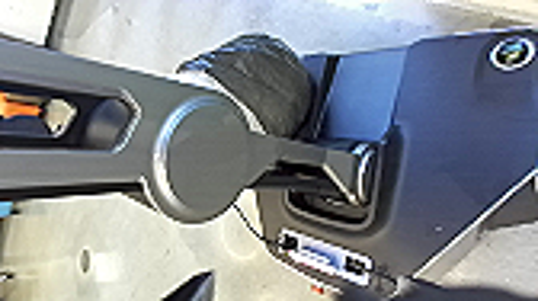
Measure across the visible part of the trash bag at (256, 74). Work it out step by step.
Physical size ≈ 21.2 cm
Endpoints: (220, 49), (306, 109)
Size in pixels = √((306 - 220)² + (109 - 49)²) = 105 px
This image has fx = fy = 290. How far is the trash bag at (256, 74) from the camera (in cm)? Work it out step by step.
Distance from the camera = focal length · physical size / size in pixels = 290 · 21.2 / 105 = 58.6 cm
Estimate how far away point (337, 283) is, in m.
0.57
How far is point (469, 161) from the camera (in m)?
0.47
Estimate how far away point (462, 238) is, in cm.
45.9
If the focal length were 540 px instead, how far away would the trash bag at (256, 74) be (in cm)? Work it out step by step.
Distance from the camera = focal length · physical size / size in pixels = 540 · 21.2 / 105 = 109.0 cm
